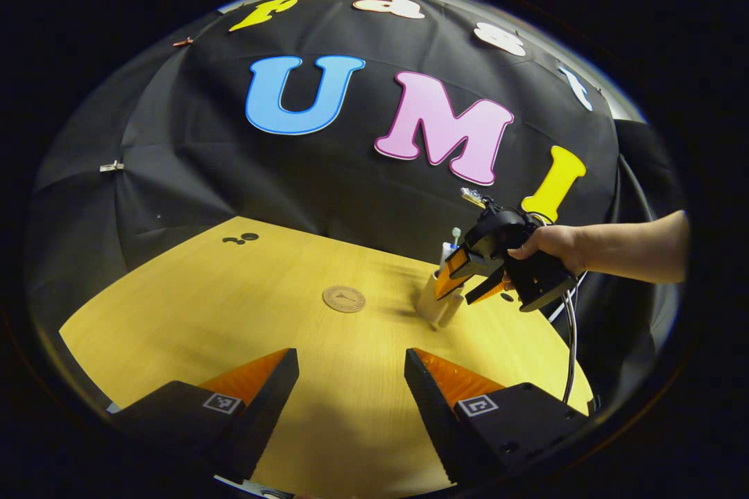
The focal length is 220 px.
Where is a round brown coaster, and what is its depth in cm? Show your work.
Location: (344, 299)
Endpoints: (323, 295), (365, 303)
Size in the image = √((365 - 323)² + (303 - 295)²) = 43 px
Actual size ≈ 8.9 cm
Distance from the camera = focal length · actual size / size in the image = 220 · 8.9 / 43 = 45.5 cm
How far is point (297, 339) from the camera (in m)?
0.315
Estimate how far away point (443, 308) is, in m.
0.405
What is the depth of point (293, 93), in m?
0.432
